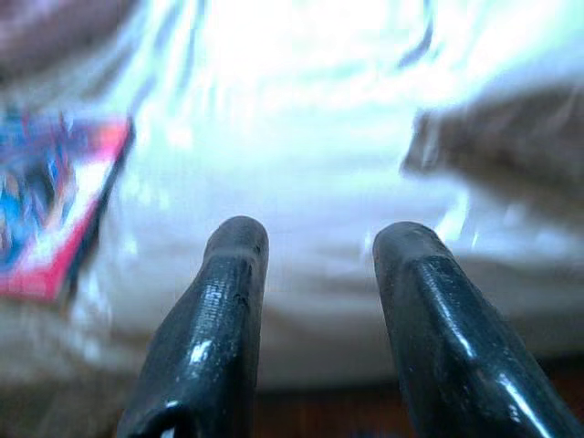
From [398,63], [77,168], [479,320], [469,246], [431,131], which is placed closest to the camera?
[479,320]

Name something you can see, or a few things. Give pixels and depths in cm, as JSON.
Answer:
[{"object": "book", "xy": [49, 209], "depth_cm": 38.1}]

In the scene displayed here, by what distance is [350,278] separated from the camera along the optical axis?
33.8 centimetres

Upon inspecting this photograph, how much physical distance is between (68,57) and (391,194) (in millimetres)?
474

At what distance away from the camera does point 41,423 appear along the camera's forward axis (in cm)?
41.2

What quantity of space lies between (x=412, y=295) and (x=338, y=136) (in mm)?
361

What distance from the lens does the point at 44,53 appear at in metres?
0.494

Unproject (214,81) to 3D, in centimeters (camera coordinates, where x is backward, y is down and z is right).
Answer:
(-47.4, -17.4, -10.1)

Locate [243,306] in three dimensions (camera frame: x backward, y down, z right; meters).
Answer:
(-0.063, 0.015, -0.009)

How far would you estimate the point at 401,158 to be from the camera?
39.3 centimetres

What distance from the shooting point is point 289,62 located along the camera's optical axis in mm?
483

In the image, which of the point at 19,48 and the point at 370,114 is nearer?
the point at 370,114

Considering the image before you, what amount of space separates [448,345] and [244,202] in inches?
13.14

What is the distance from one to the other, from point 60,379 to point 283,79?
40.8cm

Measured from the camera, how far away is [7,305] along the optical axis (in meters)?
0.347

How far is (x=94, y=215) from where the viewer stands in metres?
0.379

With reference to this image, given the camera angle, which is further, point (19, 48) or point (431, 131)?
point (19, 48)

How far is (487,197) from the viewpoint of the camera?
360 millimetres
